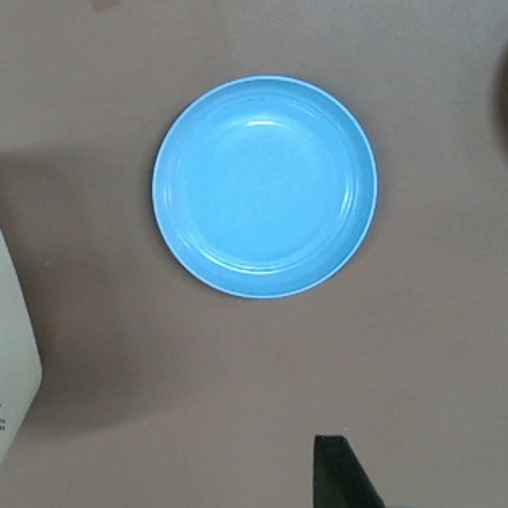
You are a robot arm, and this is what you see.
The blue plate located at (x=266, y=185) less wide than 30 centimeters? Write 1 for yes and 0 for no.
1
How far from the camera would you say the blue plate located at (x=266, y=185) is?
approximately 56.8 centimeters
